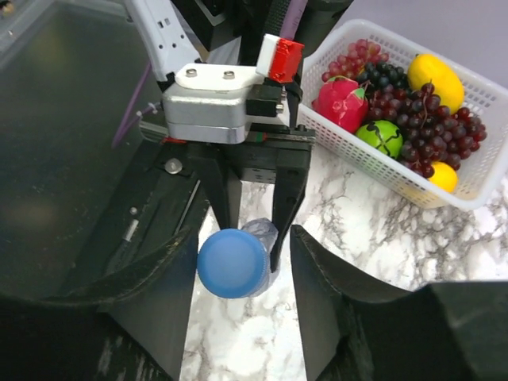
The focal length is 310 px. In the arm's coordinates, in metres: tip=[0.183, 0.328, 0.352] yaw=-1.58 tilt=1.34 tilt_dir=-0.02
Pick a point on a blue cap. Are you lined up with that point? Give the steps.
Blue cap: at (232, 258)
Spot straight below the gripper: (243, 233)
Gap right in the picture ≈ -0.005 m
Gap up in the picture ≈ -0.013 m
Picture right, in the arm's axes = (cos(yaw), sin(yaw)) = (cos(-1.58), sin(-1.58)) = (-0.009, -1.000)
Picture up, in the arm's axes = (-sin(yaw), cos(yaw)) = (1.000, -0.009)
Move = gap right × picture right + gap up × picture up = -0.005 × (-0.009, -1.000) + (-0.013) × (1.000, -0.009) = (-0.013, 0.005) m
Goal = tip + move = (0.183, 0.328) + (-0.013, 0.005) = (0.170, 0.333) m
Distance to move = √((-0.013)² + 0.005²) = 0.014 m
Lined up (within 0.02 m)? 0.014 < 0.02, so yes
